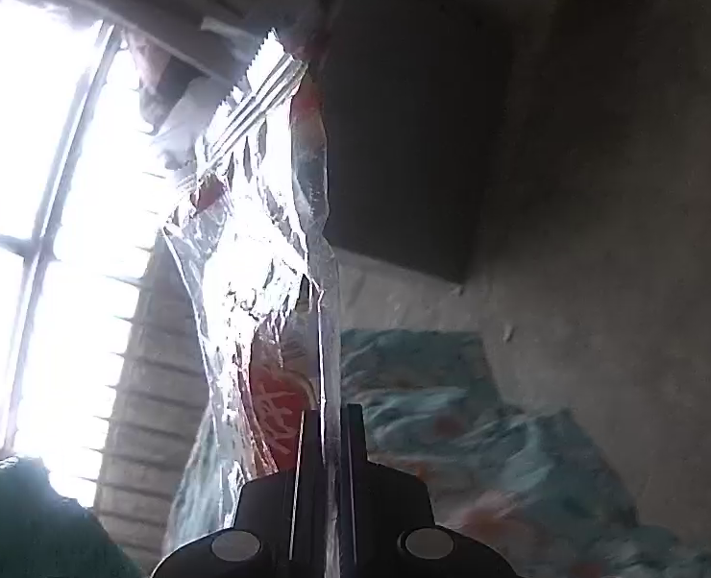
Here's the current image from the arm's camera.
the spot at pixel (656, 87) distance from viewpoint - 0.8m.
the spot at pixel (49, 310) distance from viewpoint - 2.2m.
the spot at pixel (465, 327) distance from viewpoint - 1.2m.
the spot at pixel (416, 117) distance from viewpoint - 1.1m.
